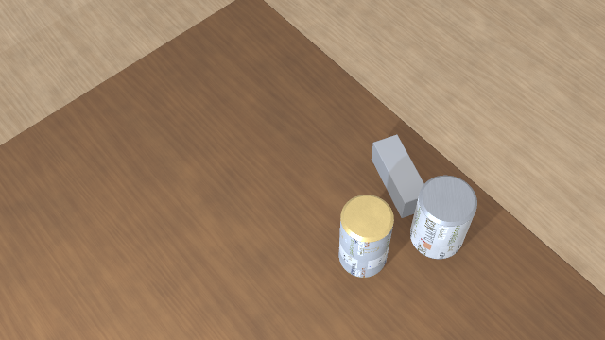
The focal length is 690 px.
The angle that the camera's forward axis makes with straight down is 31°.
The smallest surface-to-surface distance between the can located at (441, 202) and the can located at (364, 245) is 0.039 m.
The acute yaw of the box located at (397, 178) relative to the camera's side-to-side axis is 69°.
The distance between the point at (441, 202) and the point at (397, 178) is 0.107 m.
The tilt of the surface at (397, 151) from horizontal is 0°.
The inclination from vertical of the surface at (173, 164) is 90°.
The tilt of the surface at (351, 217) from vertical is 90°.
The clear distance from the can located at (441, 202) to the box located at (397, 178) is 0.006 m.
